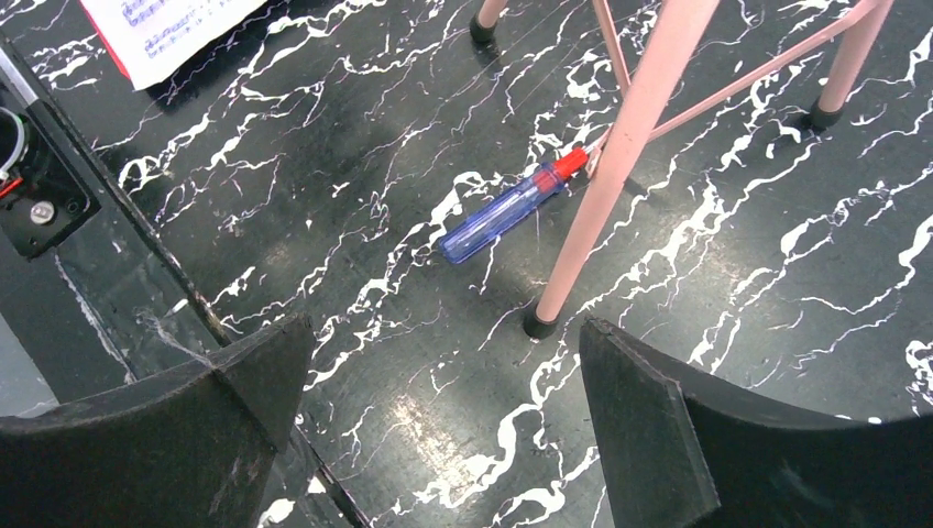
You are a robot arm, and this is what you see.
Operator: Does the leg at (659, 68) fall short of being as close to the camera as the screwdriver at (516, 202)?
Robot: no
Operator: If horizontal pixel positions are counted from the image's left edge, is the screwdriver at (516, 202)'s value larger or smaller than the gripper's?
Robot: larger
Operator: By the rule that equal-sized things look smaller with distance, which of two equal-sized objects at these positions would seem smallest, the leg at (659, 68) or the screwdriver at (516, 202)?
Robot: the screwdriver
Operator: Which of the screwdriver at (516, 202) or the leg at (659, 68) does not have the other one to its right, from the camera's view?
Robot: the leg
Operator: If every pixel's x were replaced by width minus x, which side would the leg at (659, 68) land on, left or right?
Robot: left
